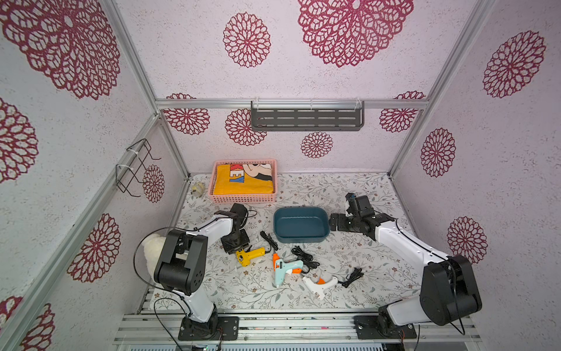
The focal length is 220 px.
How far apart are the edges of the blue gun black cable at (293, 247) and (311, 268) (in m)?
0.116
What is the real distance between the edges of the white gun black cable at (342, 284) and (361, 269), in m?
0.107
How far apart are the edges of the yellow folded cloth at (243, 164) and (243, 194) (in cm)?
19.5
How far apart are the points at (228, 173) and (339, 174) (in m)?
0.618
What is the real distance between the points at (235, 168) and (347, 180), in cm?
62.0
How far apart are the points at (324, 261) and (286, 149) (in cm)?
60.1
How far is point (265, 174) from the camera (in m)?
1.151
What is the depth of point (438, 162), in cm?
93.4
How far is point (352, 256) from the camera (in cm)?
93.0
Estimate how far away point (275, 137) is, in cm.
111.1
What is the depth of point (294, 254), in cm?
91.5
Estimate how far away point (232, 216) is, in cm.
70.0
